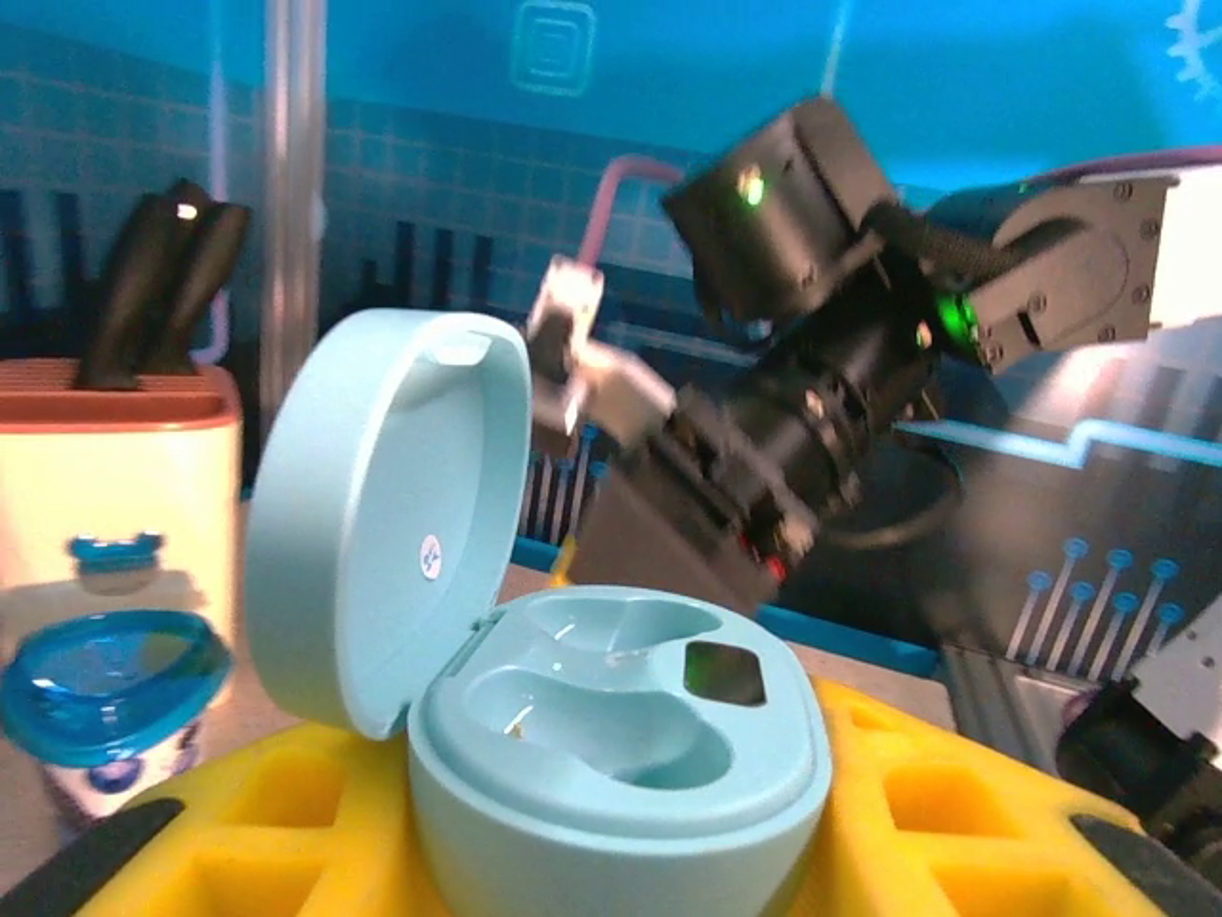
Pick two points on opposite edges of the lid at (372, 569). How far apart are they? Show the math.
True size ≈ 3.5 cm
Endpoints: (341, 725), (424, 311)
Size in the image = √((424 - 341)² + (725 - 311)²) = 422 px
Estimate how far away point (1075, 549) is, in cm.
65.7
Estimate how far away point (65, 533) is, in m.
0.399
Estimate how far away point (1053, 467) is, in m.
0.644
